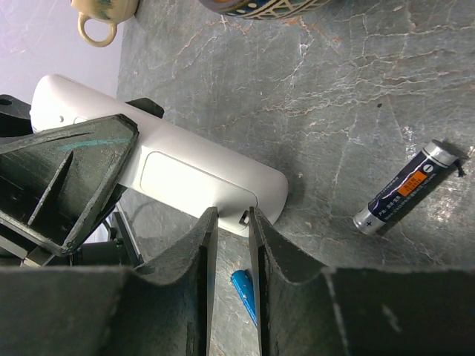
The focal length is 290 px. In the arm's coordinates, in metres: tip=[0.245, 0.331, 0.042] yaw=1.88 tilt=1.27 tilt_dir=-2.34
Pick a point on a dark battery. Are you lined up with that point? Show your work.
Dark battery: pixel (436, 157)
Going straight down, the gripper lands at: (231, 213)
Error right in the image: about 0.086 m
Error up in the image: about 0.017 m
Image right, in the arm's axes = (cos(yaw), sin(yaw)) = (cos(1.88), sin(1.88)) = (-0.304, 0.953)
Image up, in the arm's axes = (-sin(yaw), cos(yaw)) = (-0.953, -0.304)
Move = error right * image right + error up * image up = 0.086 * (-0.304, 0.953) + 0.017 * (-0.953, -0.304) = (-0.042, 0.077) m
New position = tip + move = (0.245, 0.331) + (-0.042, 0.077) = (0.203, 0.408) m
Length of the move = sqrt((-0.042)^2 + 0.077^2) = 0.088 m
Lined up (within 0.02 m)? 0.088 >= 0.02, so no
